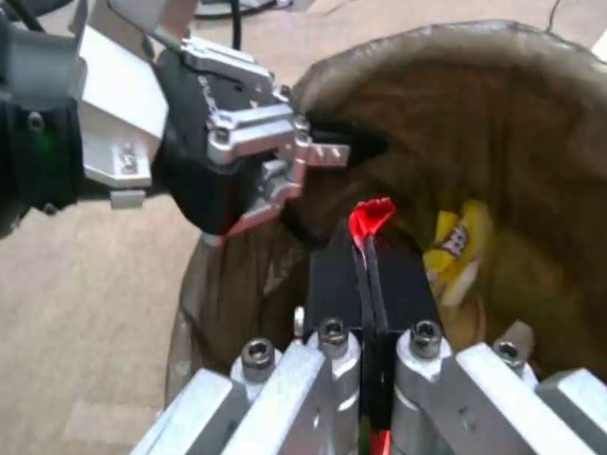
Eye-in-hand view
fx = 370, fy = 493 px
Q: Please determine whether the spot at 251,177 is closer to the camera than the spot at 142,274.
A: Yes.
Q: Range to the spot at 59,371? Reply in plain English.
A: Approximately 72.3 centimetres.
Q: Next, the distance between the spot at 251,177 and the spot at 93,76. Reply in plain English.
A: 6.4 centimetres
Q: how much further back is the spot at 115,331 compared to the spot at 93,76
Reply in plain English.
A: 62.5 centimetres.
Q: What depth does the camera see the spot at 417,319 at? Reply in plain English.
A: 9.8 centimetres, roughly.
